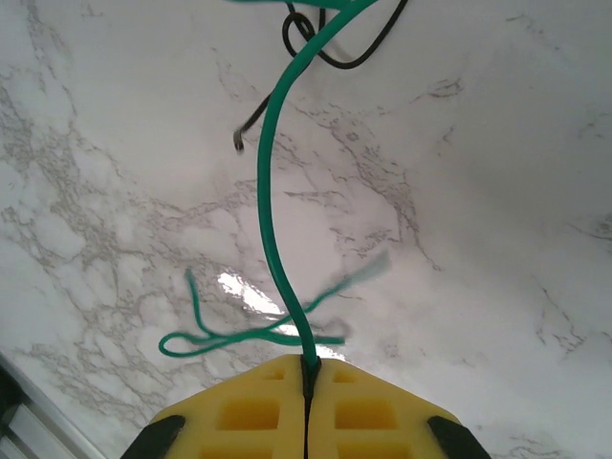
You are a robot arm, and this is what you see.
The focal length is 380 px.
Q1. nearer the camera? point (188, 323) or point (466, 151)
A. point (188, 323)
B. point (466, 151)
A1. B.

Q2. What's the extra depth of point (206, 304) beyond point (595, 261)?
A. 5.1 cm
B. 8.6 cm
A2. A.

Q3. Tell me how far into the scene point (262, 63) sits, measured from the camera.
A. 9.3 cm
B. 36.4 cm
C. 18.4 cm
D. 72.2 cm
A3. C.

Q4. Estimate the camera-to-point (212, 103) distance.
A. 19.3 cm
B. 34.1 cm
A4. A.

